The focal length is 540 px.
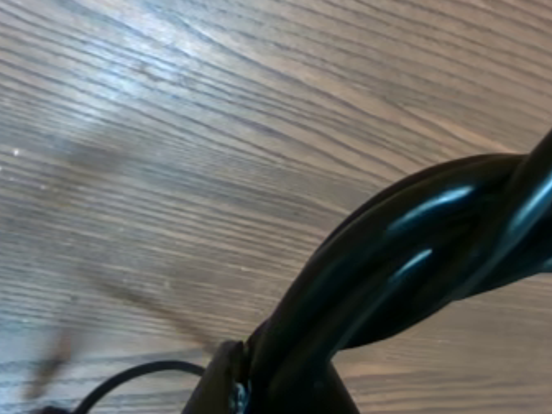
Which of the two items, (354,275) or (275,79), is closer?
(354,275)

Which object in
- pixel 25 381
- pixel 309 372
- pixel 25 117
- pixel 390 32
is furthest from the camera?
pixel 390 32

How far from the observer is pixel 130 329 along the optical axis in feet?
0.915

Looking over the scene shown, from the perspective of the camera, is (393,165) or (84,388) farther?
(393,165)

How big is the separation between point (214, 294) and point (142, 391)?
0.206ft

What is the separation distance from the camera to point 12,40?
0.765 ft

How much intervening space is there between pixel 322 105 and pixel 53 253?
16.0cm

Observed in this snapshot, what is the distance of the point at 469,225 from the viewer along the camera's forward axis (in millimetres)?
83

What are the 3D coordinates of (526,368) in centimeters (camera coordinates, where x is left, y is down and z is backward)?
(-19.1, 12.3, -40.8)

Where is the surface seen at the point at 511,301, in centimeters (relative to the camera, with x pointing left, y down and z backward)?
(-17.2, 6.9, -38.9)

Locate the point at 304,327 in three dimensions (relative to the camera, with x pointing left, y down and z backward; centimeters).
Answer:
(-0.4, 1.9, -8.3)

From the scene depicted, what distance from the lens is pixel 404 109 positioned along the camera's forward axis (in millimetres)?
323

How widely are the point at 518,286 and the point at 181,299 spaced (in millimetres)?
249

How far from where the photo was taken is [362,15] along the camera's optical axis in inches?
11.80

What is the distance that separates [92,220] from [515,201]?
22.2 centimetres

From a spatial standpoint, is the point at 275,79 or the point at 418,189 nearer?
the point at 418,189

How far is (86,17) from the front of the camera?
9.58 inches

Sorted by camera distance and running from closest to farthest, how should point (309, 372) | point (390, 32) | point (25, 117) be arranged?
point (309, 372) → point (25, 117) → point (390, 32)

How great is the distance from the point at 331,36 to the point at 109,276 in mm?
175

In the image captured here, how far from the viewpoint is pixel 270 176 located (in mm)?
295

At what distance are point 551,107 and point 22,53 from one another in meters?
0.337

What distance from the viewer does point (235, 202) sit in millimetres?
289

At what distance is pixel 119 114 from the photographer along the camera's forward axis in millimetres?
257
